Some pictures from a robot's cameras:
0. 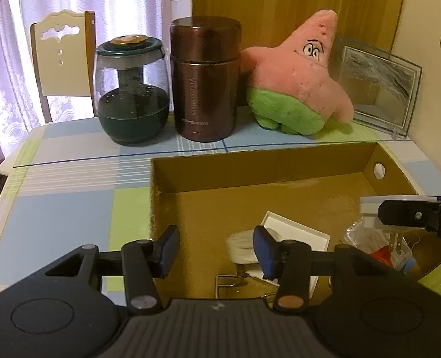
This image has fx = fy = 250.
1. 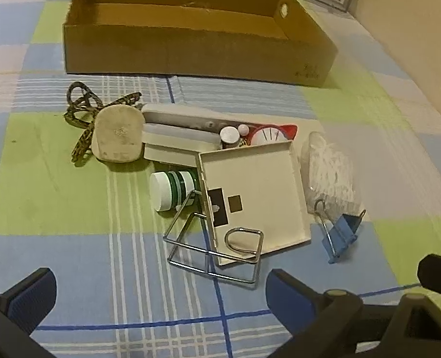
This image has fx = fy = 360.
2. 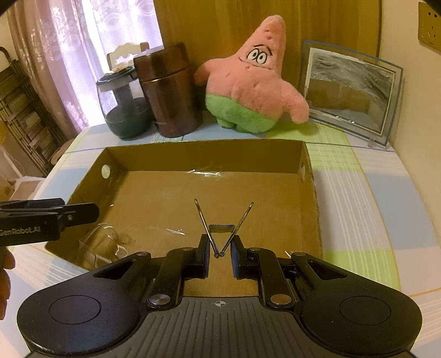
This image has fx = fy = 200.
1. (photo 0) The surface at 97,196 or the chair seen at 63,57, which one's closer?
The surface at 97,196
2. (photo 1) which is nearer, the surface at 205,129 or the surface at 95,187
The surface at 95,187
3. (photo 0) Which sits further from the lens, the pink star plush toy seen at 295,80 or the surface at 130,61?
The pink star plush toy seen at 295,80
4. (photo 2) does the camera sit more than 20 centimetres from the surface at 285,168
Yes
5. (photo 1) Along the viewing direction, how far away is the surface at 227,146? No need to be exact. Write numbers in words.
Thirty-two centimetres
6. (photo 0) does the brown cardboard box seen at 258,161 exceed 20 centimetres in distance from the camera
Yes
